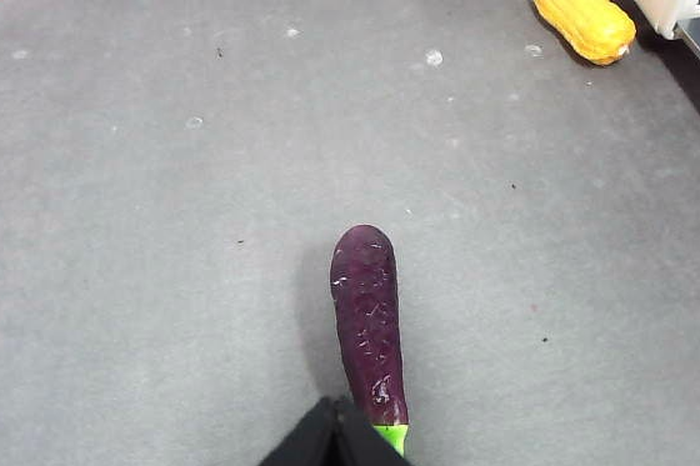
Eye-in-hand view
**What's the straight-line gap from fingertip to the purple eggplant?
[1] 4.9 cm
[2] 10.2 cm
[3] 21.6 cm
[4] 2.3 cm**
3

